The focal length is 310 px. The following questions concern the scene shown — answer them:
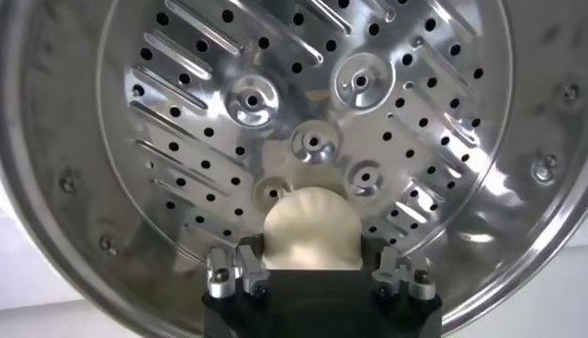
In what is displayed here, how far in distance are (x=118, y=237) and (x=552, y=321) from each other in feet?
1.700

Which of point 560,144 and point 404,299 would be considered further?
point 560,144

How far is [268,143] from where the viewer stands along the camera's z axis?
0.215m

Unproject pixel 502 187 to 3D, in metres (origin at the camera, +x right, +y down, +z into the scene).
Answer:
(0.146, 0.011, 0.216)

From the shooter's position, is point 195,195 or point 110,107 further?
point 195,195

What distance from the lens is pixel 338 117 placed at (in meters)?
0.209

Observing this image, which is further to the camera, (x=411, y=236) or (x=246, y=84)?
(x=411, y=236)

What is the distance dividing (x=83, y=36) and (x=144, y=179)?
9.9 centimetres

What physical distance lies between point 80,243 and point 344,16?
19.6cm

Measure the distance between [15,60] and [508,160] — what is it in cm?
27.7

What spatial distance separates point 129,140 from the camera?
20.4 centimetres

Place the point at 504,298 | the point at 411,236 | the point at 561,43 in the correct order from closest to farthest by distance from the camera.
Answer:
1. the point at 561,43
2. the point at 504,298
3. the point at 411,236

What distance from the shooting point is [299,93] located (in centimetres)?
19.9

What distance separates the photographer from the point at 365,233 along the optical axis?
0.257 m

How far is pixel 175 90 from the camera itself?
0.192m

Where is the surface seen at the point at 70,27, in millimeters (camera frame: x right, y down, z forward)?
(-110, -70, 146)

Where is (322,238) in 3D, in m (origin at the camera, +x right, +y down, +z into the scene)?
(0.019, 0.049, 0.230)

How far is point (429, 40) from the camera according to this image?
18.9 centimetres

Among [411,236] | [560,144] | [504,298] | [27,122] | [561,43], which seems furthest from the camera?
[411,236]

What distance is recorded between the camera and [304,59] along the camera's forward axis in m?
0.189

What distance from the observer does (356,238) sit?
23.4 centimetres

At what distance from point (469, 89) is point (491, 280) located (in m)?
0.131

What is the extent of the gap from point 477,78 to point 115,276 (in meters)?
0.261
